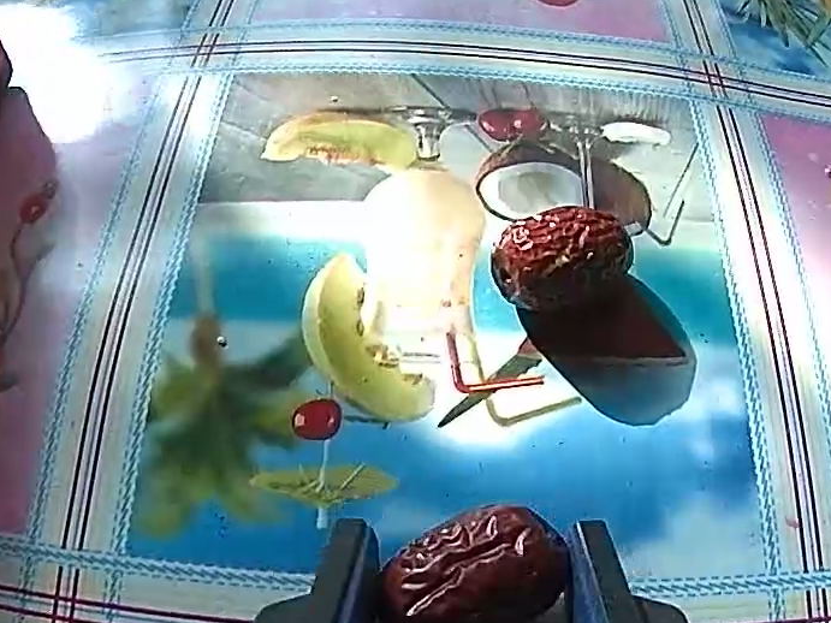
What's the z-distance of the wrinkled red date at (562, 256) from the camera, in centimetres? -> About 14.1 cm from the camera.
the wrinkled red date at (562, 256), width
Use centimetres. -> Maybe 2.0 cm.
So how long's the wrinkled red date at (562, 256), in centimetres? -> close to 2.9 cm
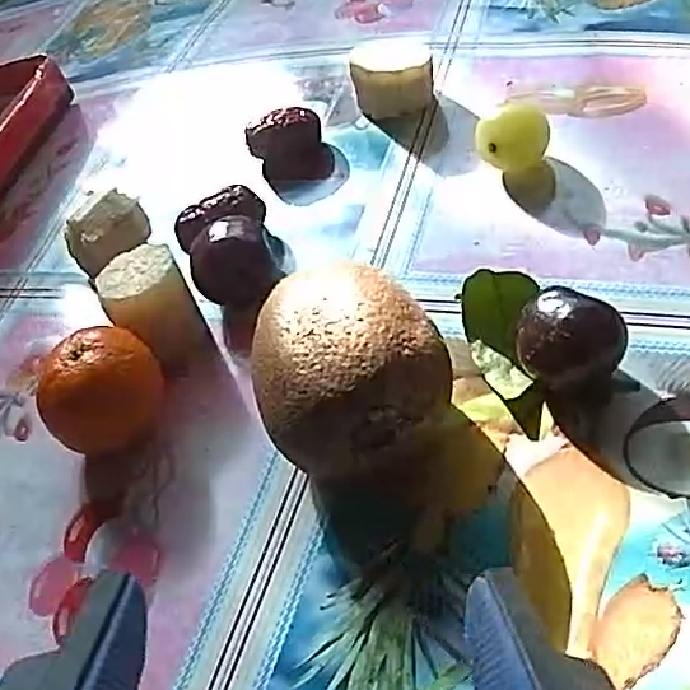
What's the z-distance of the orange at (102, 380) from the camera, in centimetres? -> About 20.6 cm from the camera.
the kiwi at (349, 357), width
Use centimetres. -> Maybe 4.5 cm.
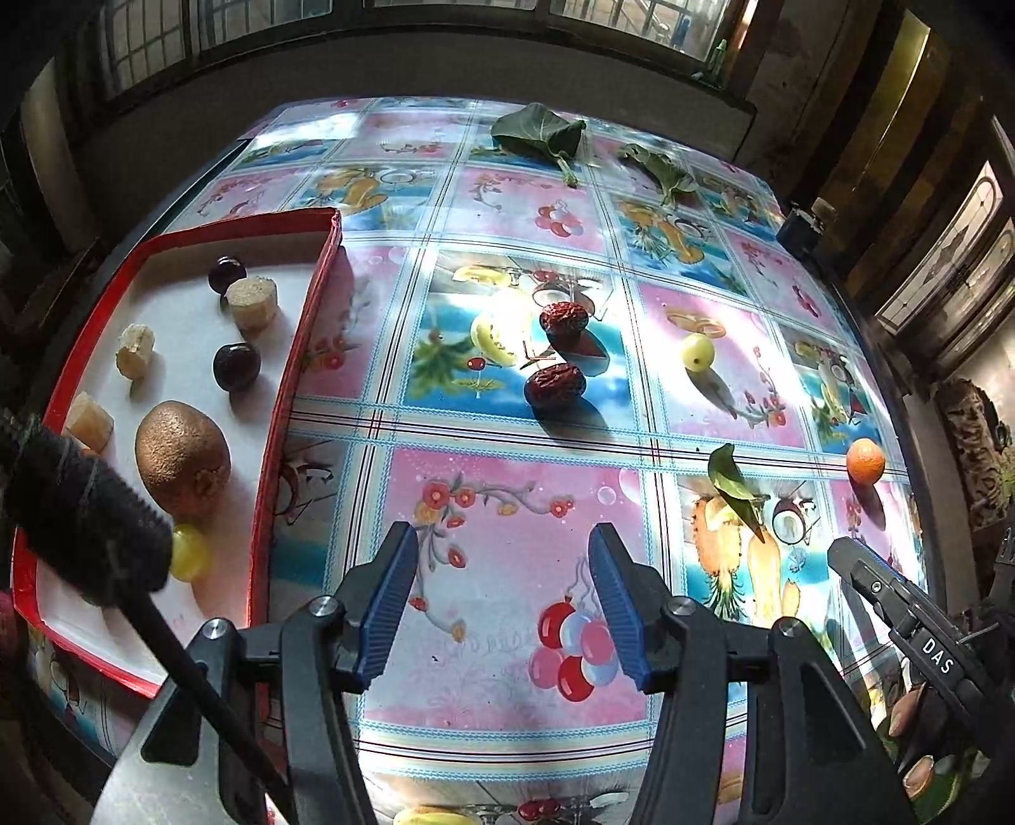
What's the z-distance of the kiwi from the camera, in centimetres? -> About 11.8 cm from the camera.
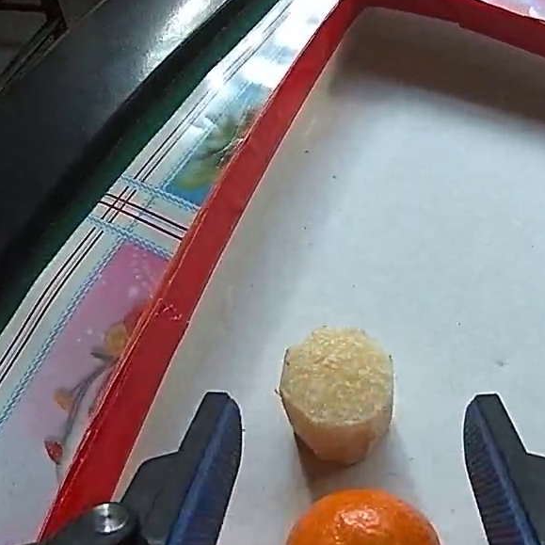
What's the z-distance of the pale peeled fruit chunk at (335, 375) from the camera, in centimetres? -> About 13.4 cm from the camera.
